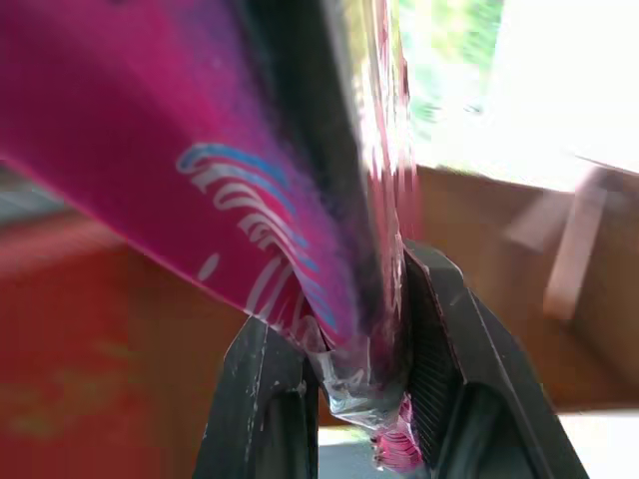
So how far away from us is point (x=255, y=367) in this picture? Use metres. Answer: Its depth is about 0.065 metres.
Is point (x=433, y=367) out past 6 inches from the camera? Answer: no
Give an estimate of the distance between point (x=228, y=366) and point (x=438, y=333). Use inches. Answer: Around 1.4 inches, point to point.
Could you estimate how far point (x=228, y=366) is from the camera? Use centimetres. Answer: Estimated at 6.5 centimetres.
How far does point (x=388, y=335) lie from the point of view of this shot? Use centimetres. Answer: Approximately 6.2 centimetres.
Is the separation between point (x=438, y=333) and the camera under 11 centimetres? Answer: yes
